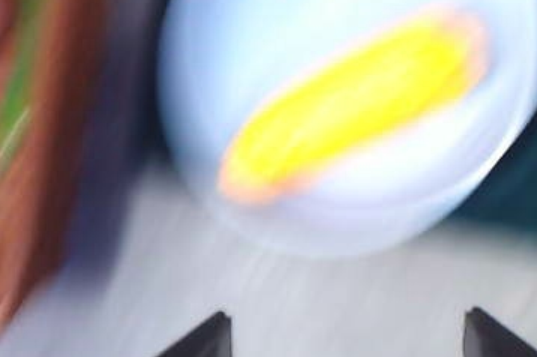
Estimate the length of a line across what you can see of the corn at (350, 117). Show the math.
Real size ~ 4.0 cm
Opposite edges: (323, 68), (367, 149)
Apparent size = sqrt((367 - 323)**2 + (149 - 68)**2) = 92 px
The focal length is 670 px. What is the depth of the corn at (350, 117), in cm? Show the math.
Depth = focal length * real size / apparent size = 670 * 4.0 / 92 = 29.1 cm
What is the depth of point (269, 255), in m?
0.350
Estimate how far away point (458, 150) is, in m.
0.304
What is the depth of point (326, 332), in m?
0.331
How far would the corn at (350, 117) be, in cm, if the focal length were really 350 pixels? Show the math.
Depth = focal length * real size / apparent size = 350 * 4.0 / 92 = 15.2 cm
